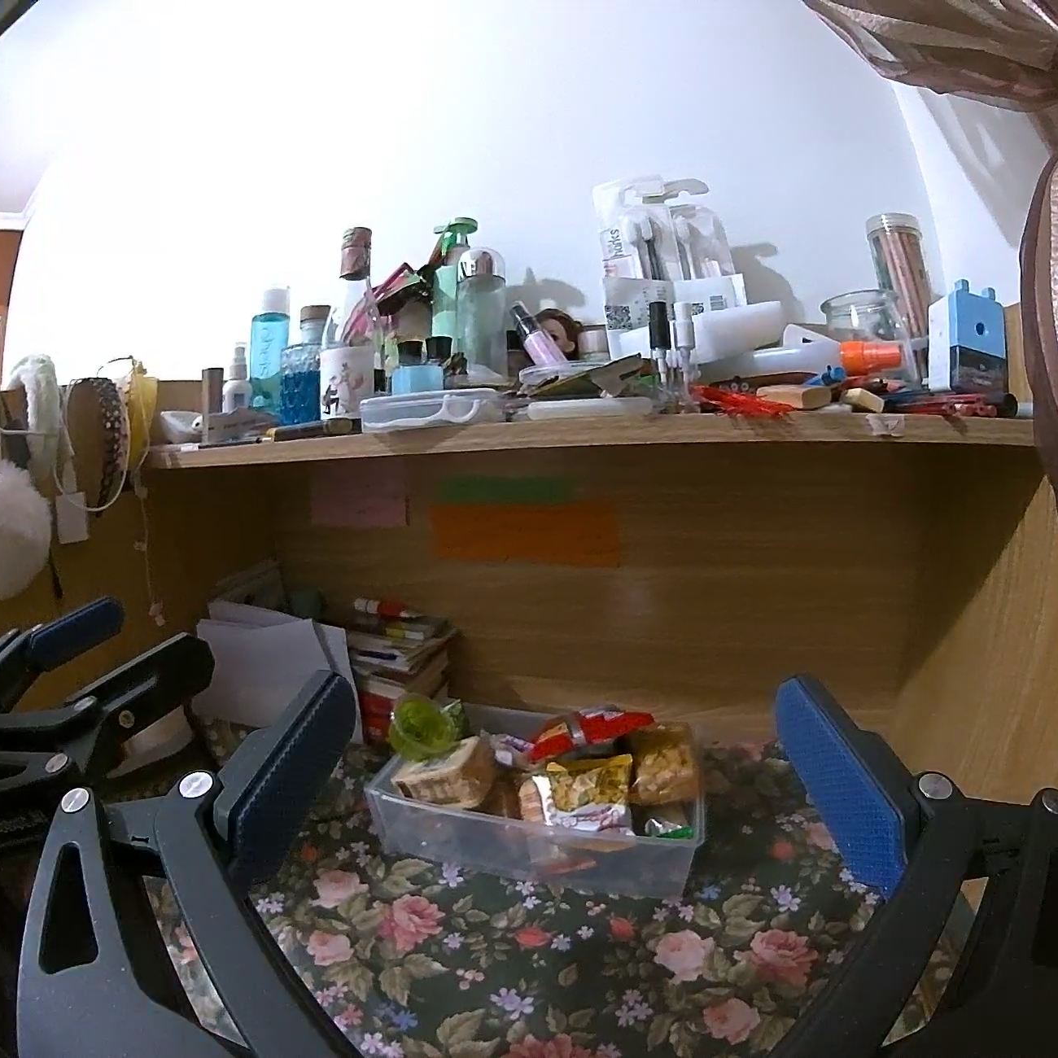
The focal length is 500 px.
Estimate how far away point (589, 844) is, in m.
0.300
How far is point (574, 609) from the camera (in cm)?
52.1
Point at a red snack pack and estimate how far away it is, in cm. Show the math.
Pixel: (579, 729)
Opposite edges: (533, 744), (642, 711)
Apparent span = √((642 - 533)² + (744 - 711)²) = 114 px
Physical span ≈ 8.4 cm
Depth = focal length × physical span / apparent span = 500 × 8.4 / 114 = 36.8 cm
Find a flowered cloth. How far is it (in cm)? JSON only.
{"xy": [430, 960], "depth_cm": 24.1}
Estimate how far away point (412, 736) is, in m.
0.363
